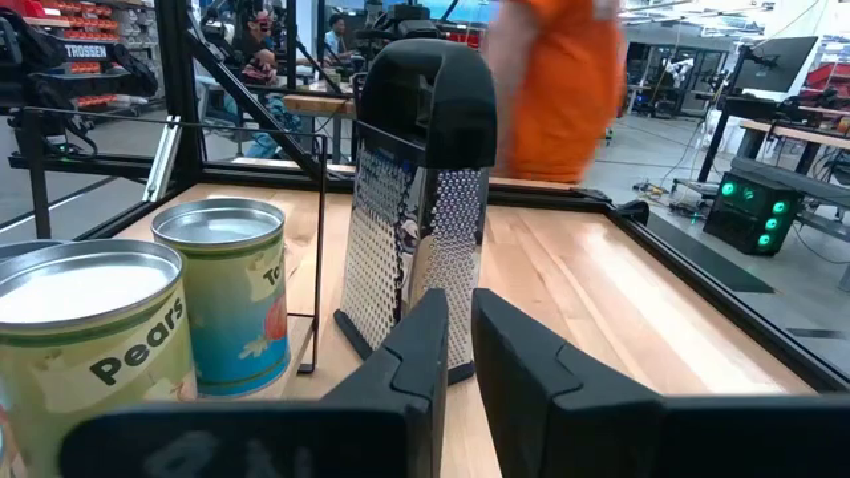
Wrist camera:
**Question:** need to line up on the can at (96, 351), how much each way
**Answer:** left: 12.1 cm / down: 3.0 cm

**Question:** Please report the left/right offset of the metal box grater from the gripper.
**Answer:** left: 1.4 cm

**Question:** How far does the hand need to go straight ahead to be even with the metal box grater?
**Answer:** about 17.2 cm

